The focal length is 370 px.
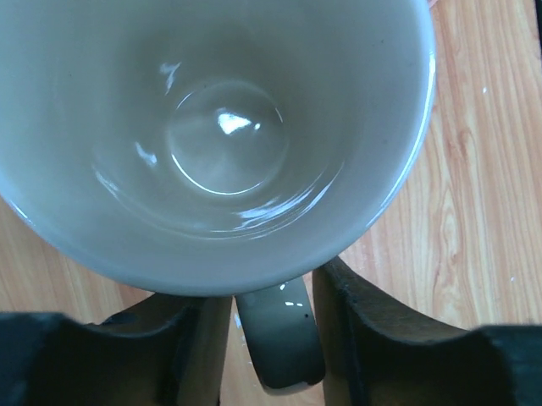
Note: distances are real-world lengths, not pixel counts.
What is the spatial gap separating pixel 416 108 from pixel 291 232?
1.56 inches

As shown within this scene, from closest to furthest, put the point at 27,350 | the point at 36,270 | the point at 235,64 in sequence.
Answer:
the point at 27,350 < the point at 235,64 < the point at 36,270

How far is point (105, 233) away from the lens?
8.3cm

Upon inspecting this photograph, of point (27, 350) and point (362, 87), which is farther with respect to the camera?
point (362, 87)

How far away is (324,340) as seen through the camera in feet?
0.365

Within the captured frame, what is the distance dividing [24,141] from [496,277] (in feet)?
0.822

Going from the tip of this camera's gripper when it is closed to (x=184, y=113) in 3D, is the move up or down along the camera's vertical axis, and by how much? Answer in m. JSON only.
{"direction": "up", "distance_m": 0.060}

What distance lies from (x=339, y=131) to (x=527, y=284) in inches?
7.57

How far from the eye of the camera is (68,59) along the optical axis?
0.099m

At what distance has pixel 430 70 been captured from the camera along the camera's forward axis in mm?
80

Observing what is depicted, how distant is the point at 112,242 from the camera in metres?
0.080

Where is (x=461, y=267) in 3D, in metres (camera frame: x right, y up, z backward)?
(0.118, -0.040, -0.223)

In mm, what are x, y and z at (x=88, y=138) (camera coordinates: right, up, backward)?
(-53, 19, -107)

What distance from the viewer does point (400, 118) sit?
84mm

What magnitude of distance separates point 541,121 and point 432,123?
0.233ft

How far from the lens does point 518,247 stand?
22.5 centimetres

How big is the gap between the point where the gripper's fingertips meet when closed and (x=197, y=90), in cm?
8.1

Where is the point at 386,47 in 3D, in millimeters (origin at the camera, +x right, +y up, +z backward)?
(29, 39, -91)

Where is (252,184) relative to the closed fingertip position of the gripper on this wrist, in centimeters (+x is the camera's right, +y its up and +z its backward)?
(-1.0, 2.8, -2.7)

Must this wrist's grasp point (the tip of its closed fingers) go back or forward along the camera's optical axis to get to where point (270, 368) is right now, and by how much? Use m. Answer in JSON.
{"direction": "back", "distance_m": 0.037}

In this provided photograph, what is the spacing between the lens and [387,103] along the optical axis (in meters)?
0.090

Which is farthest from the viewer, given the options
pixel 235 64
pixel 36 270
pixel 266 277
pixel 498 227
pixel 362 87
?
pixel 498 227

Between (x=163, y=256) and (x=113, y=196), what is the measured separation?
1.45 inches

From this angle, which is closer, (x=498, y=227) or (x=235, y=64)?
(x=235, y=64)

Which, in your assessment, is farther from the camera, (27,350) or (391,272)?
(391,272)

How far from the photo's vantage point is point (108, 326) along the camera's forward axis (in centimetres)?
6.7
